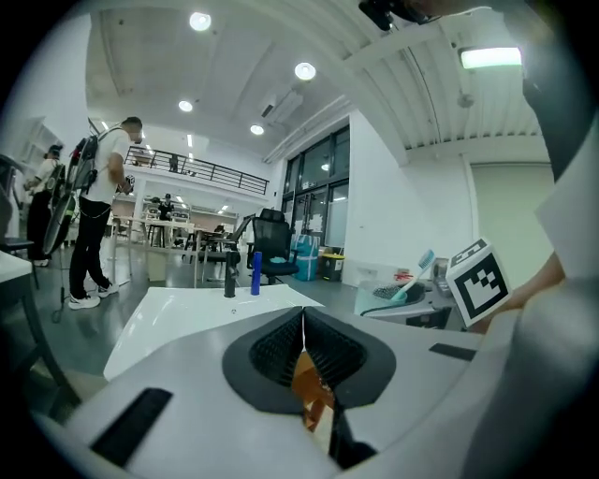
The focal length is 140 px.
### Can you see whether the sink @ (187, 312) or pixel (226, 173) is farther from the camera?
pixel (226, 173)

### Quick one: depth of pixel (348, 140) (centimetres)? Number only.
356.6

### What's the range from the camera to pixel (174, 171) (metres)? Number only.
3.965

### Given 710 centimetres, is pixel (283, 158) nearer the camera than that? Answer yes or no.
yes

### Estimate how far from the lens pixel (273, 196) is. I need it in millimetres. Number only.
5828

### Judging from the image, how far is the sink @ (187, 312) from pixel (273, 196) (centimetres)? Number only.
592.0

